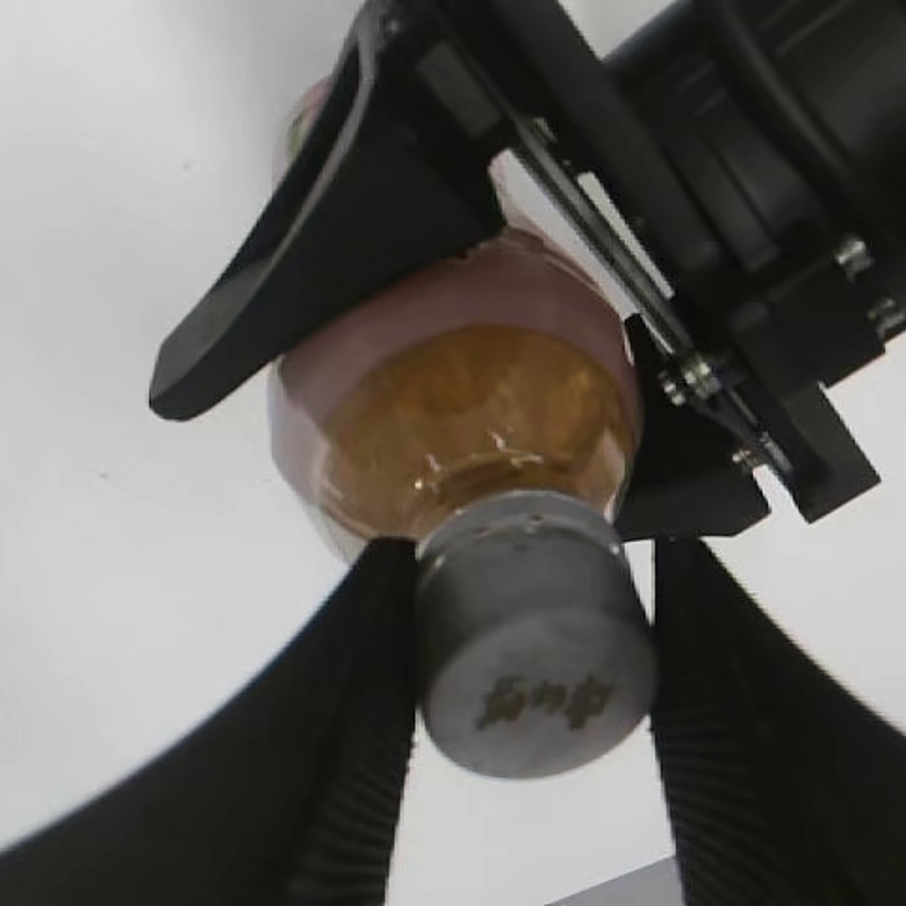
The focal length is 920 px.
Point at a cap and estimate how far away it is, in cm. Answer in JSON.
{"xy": [536, 650], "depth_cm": 10.4}
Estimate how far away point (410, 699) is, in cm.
10.9
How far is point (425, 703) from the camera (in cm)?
10.5
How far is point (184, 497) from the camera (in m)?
0.322
